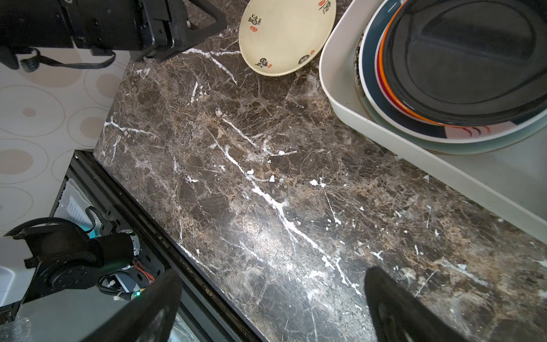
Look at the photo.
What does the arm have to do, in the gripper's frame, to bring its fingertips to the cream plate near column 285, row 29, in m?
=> right 0.023 m; up 0.135 m; forward 0.297 m
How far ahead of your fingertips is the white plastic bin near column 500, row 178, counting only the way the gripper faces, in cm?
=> 10.9 cm
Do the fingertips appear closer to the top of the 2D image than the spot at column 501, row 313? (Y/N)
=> Y
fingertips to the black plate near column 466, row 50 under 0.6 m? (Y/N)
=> Y
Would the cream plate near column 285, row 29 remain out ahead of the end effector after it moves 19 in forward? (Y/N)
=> N
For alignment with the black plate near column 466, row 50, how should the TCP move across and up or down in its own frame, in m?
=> right 0.195 m; up 0.101 m
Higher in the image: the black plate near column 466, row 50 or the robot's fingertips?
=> the black plate near column 466, row 50
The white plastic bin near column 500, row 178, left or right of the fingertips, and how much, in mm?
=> right 236 mm
